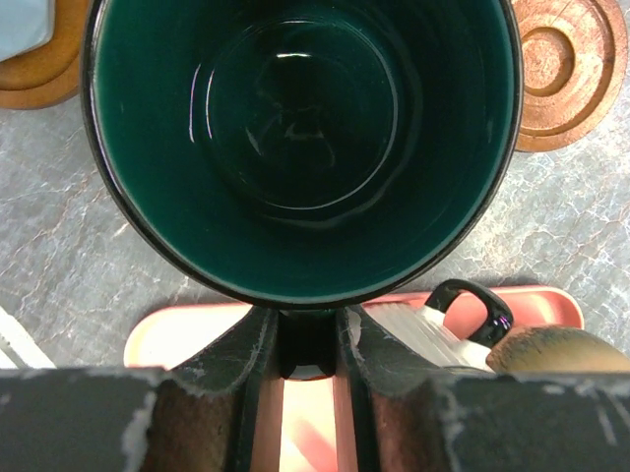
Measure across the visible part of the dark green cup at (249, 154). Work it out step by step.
Actual size ≈ 9.2 cm
Edges: (95, 154), (511, 154)
Size in pixels = 511 - 95 = 416 px
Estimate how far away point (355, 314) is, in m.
0.110
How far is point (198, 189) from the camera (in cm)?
12.8
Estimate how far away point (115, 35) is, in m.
0.095
